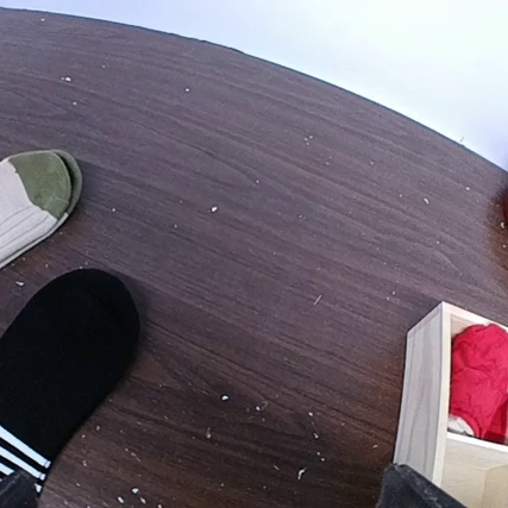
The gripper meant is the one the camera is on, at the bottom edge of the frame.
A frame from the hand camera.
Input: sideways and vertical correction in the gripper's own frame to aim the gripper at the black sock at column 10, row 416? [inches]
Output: Move 4.6 inches left and 2.8 inches down.
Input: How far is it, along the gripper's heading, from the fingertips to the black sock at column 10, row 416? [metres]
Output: That'd be 0.100 metres.
